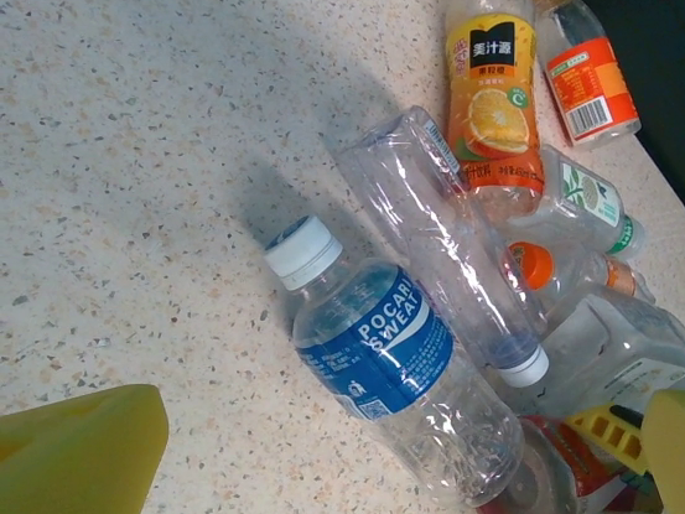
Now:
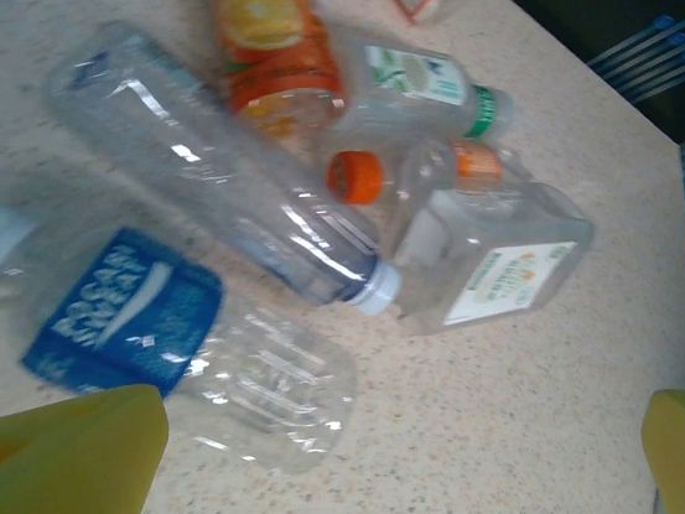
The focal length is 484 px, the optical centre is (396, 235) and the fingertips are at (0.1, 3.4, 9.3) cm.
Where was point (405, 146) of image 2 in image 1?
[571, 251]
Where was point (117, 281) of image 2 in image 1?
[403, 306]
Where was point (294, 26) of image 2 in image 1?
[525, 137]
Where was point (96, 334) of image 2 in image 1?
[382, 343]
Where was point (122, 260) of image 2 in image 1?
[407, 291]
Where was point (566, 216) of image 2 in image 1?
out of view
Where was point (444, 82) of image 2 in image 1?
[607, 205]
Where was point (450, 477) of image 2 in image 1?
out of view
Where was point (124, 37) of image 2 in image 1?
[424, 121]
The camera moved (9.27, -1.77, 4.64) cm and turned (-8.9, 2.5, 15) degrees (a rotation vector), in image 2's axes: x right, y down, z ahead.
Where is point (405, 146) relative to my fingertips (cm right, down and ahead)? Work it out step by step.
Match in image 1: (571, 251)
Lens distortion: small
With the camera's turn undone = (571, 251) rotated by (8.9, -2.5, -15) degrees = (538, 133)
Parallax in x = 538 - 405 = 133 px
Pixels from centre = 538 - 396 = 142 px
Depth = (focal length * move right - pixels from centre * move ahead) / parallax = (484 * 9.27 - 142 * 4.64) / 133 = (4486.68 - 658.88) / 133 = 3827.8 / 133 = 28.8 cm
Right of the camera = (x - centre x) * depth / focal length = (405 - 396) * 28.8 / 484 = 0.5 cm
Down from the camera = (y - centre y) * depth / focal length = (146 - 235) * 28.8 / 484 = -5.3 cm
From the fingertips = (right, down, depth) - fingertips = (0.5, -5.3, 28.8) - (0.1, 3.4, 9.3) = (0.4, -8.7, 19.5) cm
Is that point where the fingertips would close? no
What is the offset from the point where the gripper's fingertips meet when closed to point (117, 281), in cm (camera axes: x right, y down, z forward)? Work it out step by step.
Match in image 1: (403, 306)
Lens distortion: small
With the camera's turn undone = (403, 306) rotated by (8.9, -2.5, -15) degrees = (390, 230)
Parallax in x = 390 - 117 = 273 px
Pixels from centre = 390 - 396 = -6 px
Depth = (focal length * move right - pixels from centre * move ahead) / parallax = (484 * 9.27 - (-6) * 4.64) / 273 = (4486.68 - (-27.84)) / 273 = 4514.52 / 273 = 16.5 cm
Right of the camera = (x - centre x) * depth / focal length = (117 - 396) * 16.5 / 484 = -9.5 cm
Down from the camera = (y - centre y) * depth / focal length = (281 - 235) * 16.5 / 484 = 1.6 cm
From the fingertips = (right, down, depth) - fingertips = (-9.5, 1.6, 16.5) - (0.1, 3.4, 9.3) = (-9.6, -1.8, 7.2) cm
Is that point where the fingertips would close? no
